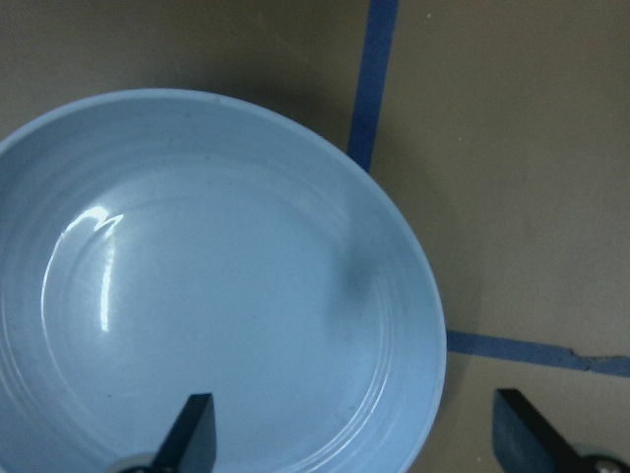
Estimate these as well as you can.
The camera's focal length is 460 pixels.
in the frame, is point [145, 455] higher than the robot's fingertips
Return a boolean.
False.
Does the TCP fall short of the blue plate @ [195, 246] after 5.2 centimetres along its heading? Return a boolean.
False
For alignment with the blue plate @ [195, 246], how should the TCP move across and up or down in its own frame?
61 millimetres to the left / 52 millimetres up.
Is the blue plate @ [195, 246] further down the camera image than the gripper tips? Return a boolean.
False.
